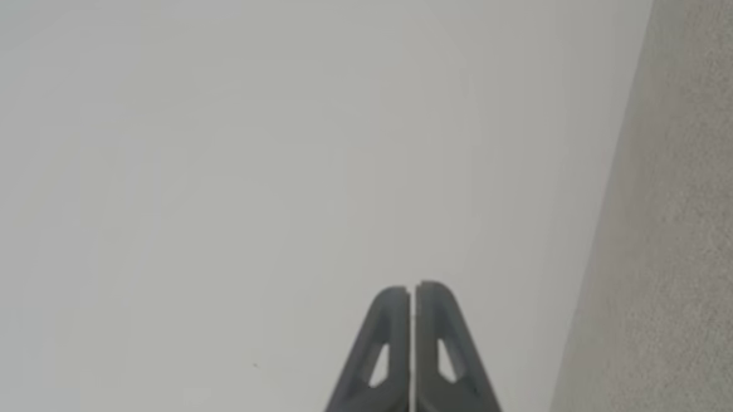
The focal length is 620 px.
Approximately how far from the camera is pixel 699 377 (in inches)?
10.63

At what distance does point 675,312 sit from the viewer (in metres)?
0.297

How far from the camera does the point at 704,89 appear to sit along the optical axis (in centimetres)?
27.9

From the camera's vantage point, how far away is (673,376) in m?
0.297

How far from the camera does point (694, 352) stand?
0.905ft
